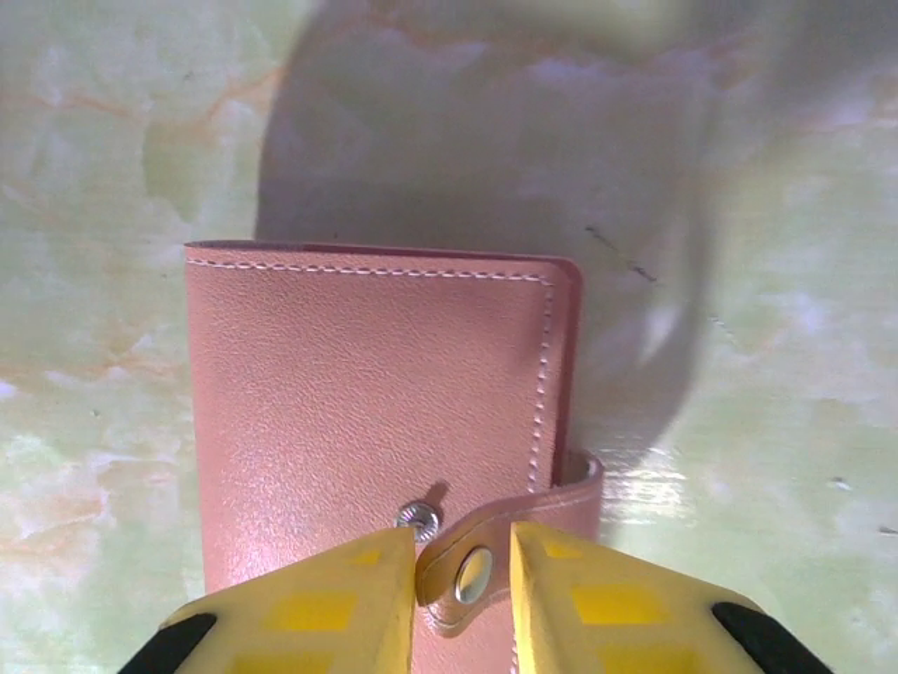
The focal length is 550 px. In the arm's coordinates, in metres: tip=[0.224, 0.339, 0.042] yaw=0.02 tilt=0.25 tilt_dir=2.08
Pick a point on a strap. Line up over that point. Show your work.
Strap: at (568, 509)
Where the gripper would land: (463, 551)
Error right in the picture ≈ 0.019 m
Error up in the picture ≈ 0.001 m
Picture right, in the arm's axes = (cos(yaw), sin(yaw)) = (cos(0.02), sin(0.02)) = (1.000, 0.020)
Picture up, in the arm's axes = (-sin(yaw), cos(yaw)) = (-0.020, 1.000)
Move = error right × picture right + error up × picture up = 0.019 × (1.000, 0.020) + 0.001 × (-0.020, 1.000) = (0.019, 0.001) m
New position = tip + move = (0.224, 0.339) + (0.019, 0.001) = (0.243, 0.340) m
Length of the move = √(0.019² + 0.001²) = 0.019 m
Already lined up (within 0.02 m)? 0.019 < 0.02, so yes
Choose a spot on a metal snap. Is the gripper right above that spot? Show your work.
Metal snap: at (474, 572)
Where the gripper would land: (463, 551)
Error right in the picture ≈ 0.002 m
Error up in the picture ≈ -0.005 m
Picture right, in the arm's axes = (cos(yaw), sin(yaw)) = (cos(0.02), sin(0.02)) = (1.000, 0.020)
Picture up, in the arm's axes = (-sin(yaw), cos(yaw)) = (-0.020, 1.000)
Move = error right × picture right + error up × picture up = 0.002 × (1.000, 0.020) + (-0.005) × (-0.020, 1.000) = (0.002, -0.005) m
New position = tip + move = (0.224, 0.339) + (0.002, -0.005) = (0.226, 0.334) m
Length of the move = √(0.002² + (-0.005)²) = 0.005 m
Lined up (within 0.02 m)? 0.005 < 0.02, so yes
